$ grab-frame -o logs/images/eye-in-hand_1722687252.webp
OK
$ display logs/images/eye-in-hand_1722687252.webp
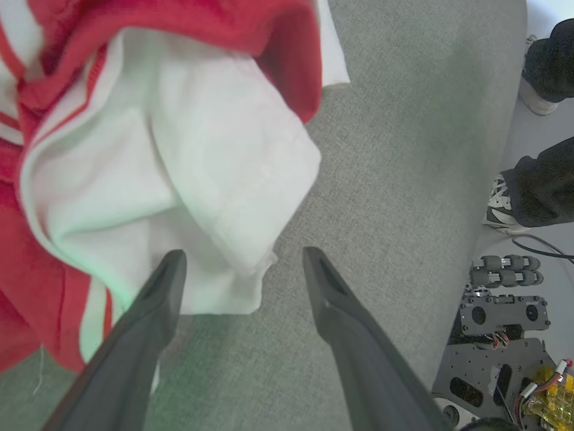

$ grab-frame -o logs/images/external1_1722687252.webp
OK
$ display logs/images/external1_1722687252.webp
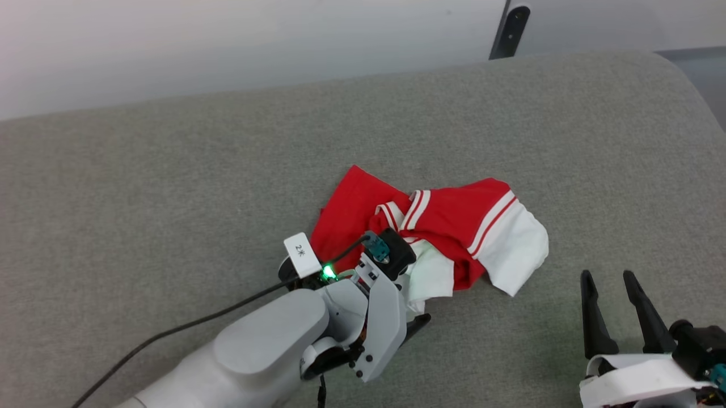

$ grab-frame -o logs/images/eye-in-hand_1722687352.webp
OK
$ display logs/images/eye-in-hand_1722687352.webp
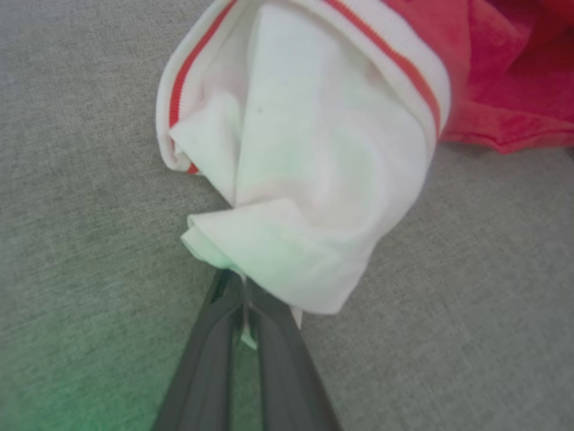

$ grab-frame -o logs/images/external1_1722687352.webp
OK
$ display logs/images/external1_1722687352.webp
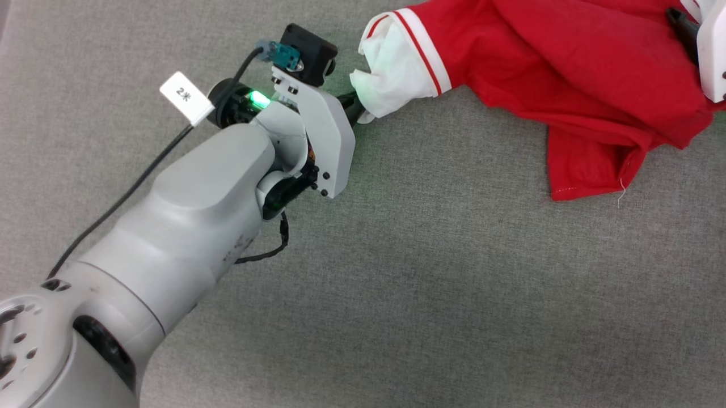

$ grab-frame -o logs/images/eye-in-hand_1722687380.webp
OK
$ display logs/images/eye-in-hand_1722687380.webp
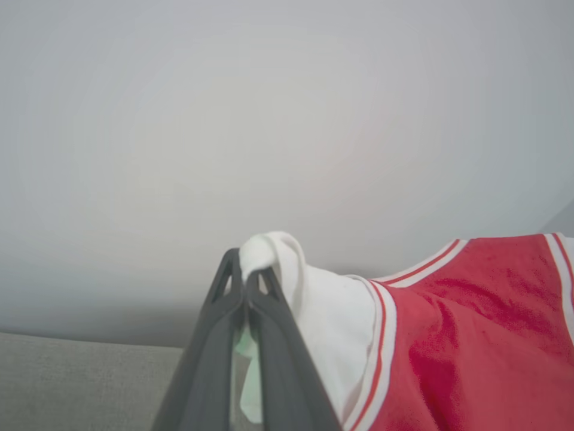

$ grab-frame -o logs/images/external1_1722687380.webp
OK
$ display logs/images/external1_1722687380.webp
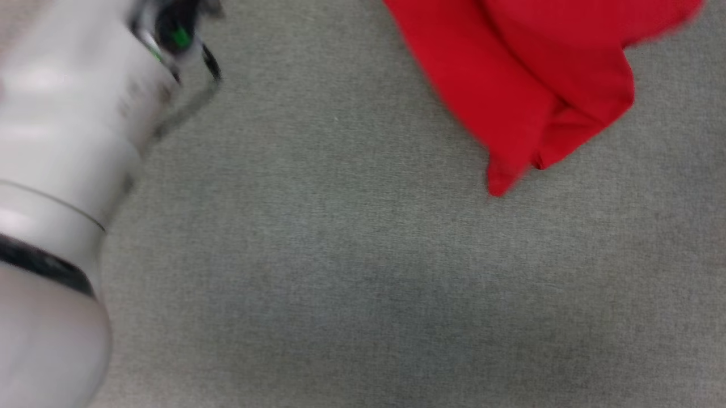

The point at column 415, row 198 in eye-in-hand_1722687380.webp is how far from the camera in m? 0.393 m.
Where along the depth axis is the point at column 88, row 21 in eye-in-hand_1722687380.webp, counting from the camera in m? Around 0.211 m.
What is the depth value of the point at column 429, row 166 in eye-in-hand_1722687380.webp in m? About 0.368 m from the camera.
